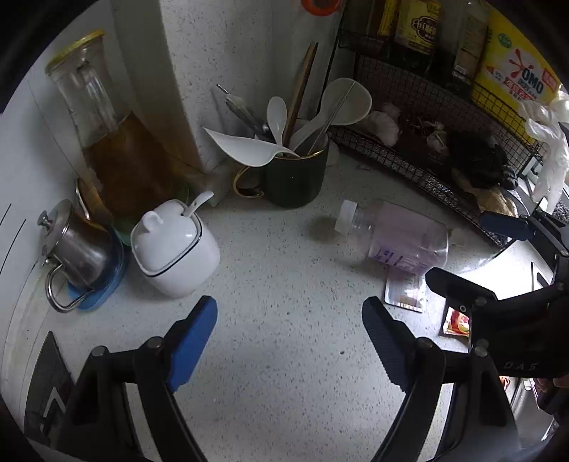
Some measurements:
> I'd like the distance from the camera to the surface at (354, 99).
20.2 cm.
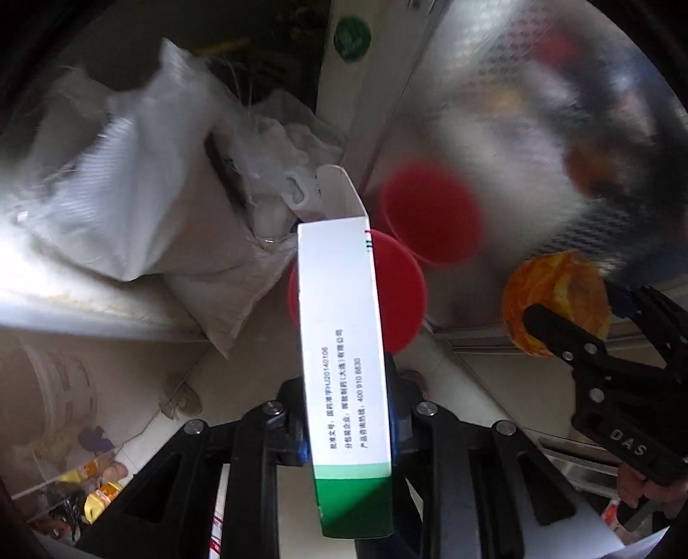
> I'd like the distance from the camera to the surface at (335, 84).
24.0 cm.
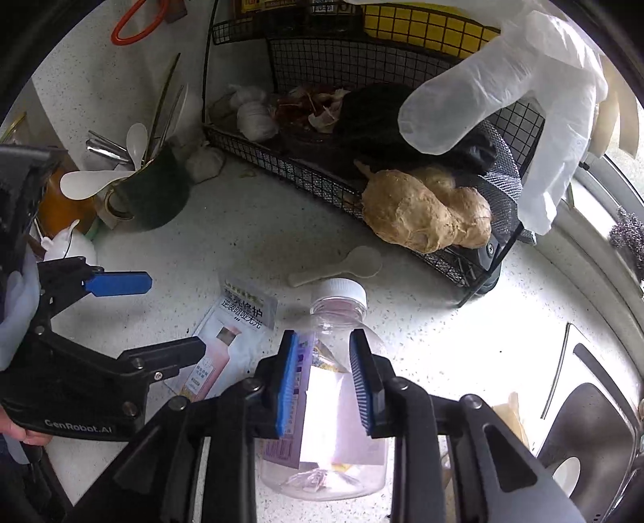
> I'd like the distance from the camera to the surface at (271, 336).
21.0 cm.
